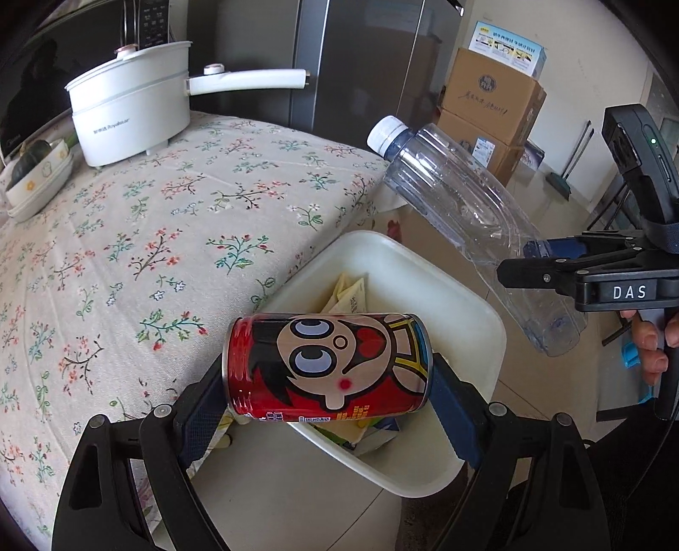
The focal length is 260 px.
depth check: the spot at (505, 236) vs the spot at (276, 483), which is farther spot at (276, 483)
Estimate the distance between the camera and the spot at (161, 293). (Unit: cm) 17
Work out how far the spot at (308, 224) is from the camera's viewpoint. (Unit: cm) 23
How far is it from the spot at (353, 154) over to the spot at (540, 300) in cm? 30
